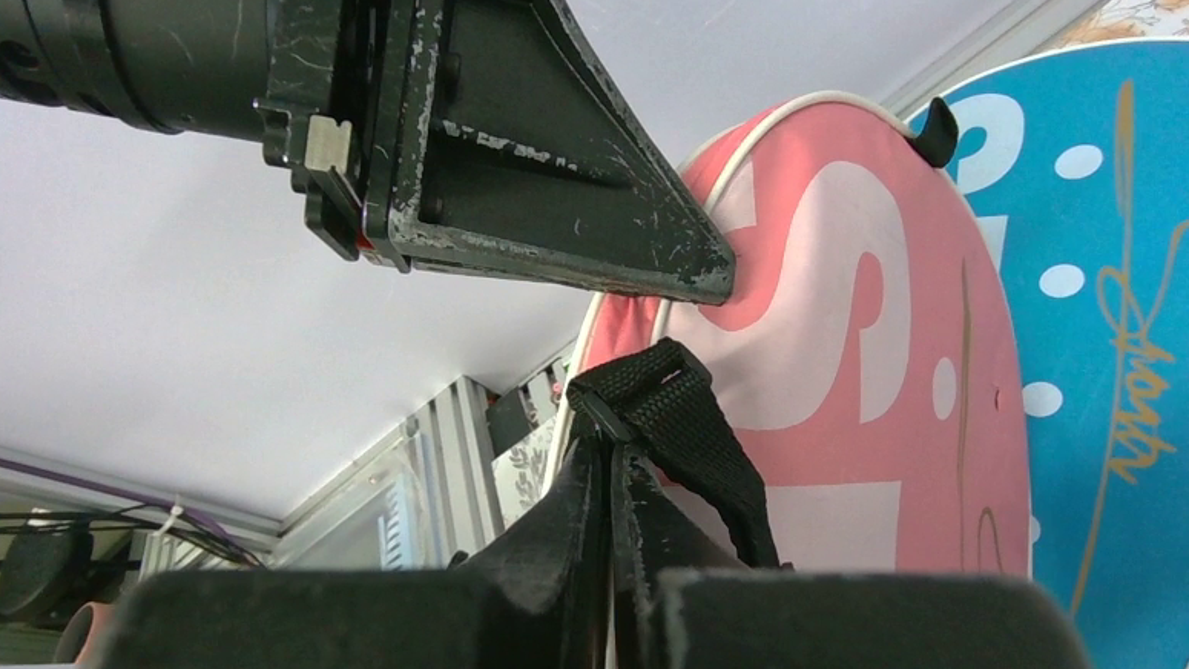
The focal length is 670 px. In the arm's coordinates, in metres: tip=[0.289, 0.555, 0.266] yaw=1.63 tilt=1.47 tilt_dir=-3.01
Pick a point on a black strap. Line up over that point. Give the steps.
Black strap: pixel (645, 395)
Going straight down, the gripper lands at: (608, 452)
Error right in the image ≈ 0.017 m
Error up in the image ≈ 0.004 m
Image right, in the arm's axes = (cos(yaw), sin(yaw)) = (cos(1.63), sin(1.63)) = (-0.059, 0.998)
Image up, in the arm's axes = (-sin(yaw), cos(yaw)) = (-0.998, -0.059)
Move = error right × image right + error up × image up = 0.017 × (-0.059, 0.998) + 0.004 × (-0.998, -0.059) = (-0.005, 0.017) m
New position = tip + move = (0.289, 0.555) + (-0.005, 0.017) = (0.284, 0.572) m
Distance to move = √((-0.005)² + 0.017²) = 0.018 m
Lined up already (within 0.02 m)? 0.018 < 0.02, so yes
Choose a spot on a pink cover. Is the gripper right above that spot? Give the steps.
Pink cover: pixel (856, 349)
Going straight down, the gripper lands at: (608, 452)
Error right in the image ≈ 0.047 m
Error up in the image ≈ 0.039 m
Image right, in the arm's axes = (cos(yaw), sin(yaw)) = (cos(1.63), sin(1.63)) = (-0.059, 0.998)
Image up, in the arm's axes = (-sin(yaw), cos(yaw)) = (-0.998, -0.059)
Move = error right × image right + error up × image up = 0.047 × (-0.059, 0.998) + 0.039 × (-0.998, -0.059) = (-0.042, 0.045) m
New position = tip + move = (0.289, 0.555) + (-0.042, 0.045) = (0.247, 0.600) m
Distance to move = √((-0.042)² + 0.045²) = 0.062 m
Lined up (within 0.02 m)? 0.062 ≥ 0.02, so no
